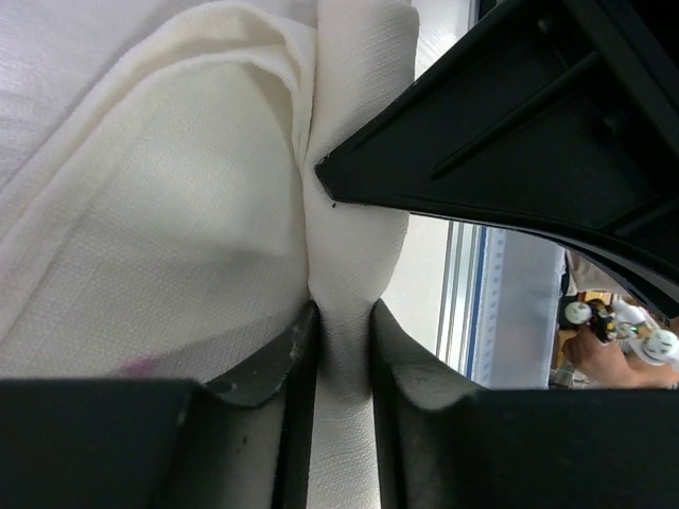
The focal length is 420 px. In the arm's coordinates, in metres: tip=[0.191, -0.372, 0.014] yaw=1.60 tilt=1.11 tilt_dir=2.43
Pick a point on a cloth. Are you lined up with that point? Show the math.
Cloth: at (171, 225)
Going straight down, the gripper lands at: (340, 308)
Offset right in the image ≈ -0.057 m
Offset up in the image ≈ 0.034 m
Image right, in the arm's axes = (cos(yaw), sin(yaw)) = (cos(1.60), sin(1.60)) = (-0.029, 1.000)
Image up, in the arm's axes = (-sin(yaw), cos(yaw)) = (-1.000, -0.029)
Move = offset right × image right + offset up × image up = -0.057 × (-0.029, 1.000) + 0.034 × (-1.000, -0.029) = (-0.032, -0.058) m
New position = tip + move = (0.191, -0.372) + (-0.032, -0.058) = (0.159, -0.430) m
Length of the move = √((-0.032)² + (-0.058)²) = 0.066 m
Lined up (within 0.02 m)? 0.066 ≥ 0.02, so no
